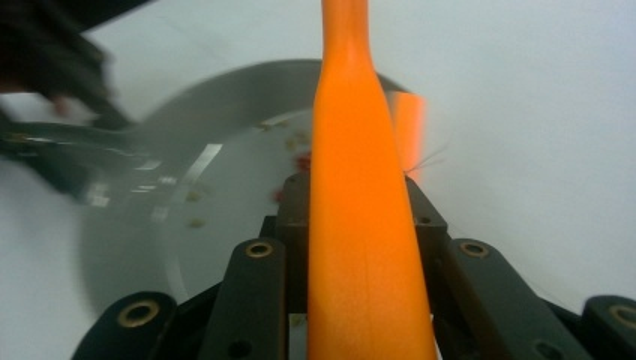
Question: Are the camera and the orange spatula located at x=360, y=209 separated by more than 32 millimeters?
Answer: yes

Question: What's the additional depth of the blurred dish located at x=173, y=150 compared with point x=492, y=267?
Answer: 137 millimeters

Question: So is point x=72, y=270 further from the camera than 120 millimeters, would you say?
Answer: yes

Question: Range to point x=189, y=48?
Answer: 289 millimeters

Question: Note to self: check how much farther point x=302, y=90 is from the camera than point x=356, y=255.
Answer: 144 millimeters

Question: Tell me whether point x=344, y=293 is closer to the camera than point x=443, y=62.
Answer: yes

Question: Compute the norm of the vector from the blurred dish located at x=173, y=150 to point x=443, y=62.
Answer: 185 millimeters

